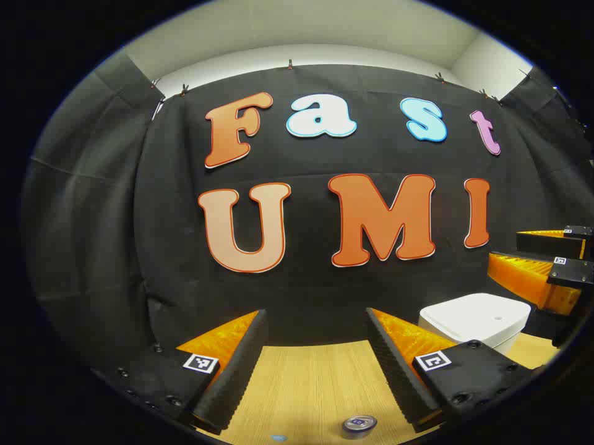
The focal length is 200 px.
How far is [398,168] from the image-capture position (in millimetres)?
569

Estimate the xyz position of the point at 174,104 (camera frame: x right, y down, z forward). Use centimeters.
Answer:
(-58.5, -62.2, 62.3)

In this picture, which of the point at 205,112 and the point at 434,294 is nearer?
the point at 434,294

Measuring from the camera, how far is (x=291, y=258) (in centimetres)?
57.4

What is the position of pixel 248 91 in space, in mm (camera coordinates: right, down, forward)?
(-211, -606, 625)

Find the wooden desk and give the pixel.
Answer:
(313, 382)

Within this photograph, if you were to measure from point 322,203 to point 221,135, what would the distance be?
45.7 cm

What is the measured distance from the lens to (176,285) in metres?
0.564

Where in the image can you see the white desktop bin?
(474, 320)

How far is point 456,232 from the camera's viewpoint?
518 mm

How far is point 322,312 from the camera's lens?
0.563 m

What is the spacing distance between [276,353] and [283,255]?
0.403m

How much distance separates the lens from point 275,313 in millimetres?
572

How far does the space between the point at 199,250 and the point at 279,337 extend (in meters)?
0.431

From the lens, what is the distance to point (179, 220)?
1.970 ft

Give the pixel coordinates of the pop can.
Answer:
(360, 424)

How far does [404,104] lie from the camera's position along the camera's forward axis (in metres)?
0.572

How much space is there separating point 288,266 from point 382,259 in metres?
0.287
